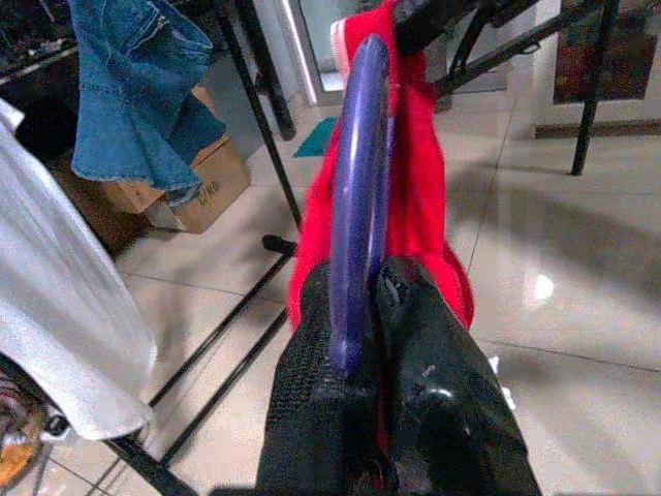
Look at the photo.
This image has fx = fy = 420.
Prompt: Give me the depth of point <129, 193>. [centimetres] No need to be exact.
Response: It's roughly 136 centimetres from the lens.

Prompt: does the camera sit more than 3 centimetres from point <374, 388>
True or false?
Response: True

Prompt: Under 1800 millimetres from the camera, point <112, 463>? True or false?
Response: True

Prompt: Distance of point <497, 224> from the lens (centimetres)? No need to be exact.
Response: 112 centimetres from the camera.

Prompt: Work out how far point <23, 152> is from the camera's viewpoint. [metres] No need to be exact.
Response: 0.69 metres.

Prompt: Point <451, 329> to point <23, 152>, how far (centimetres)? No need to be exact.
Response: Approximately 84 centimetres.

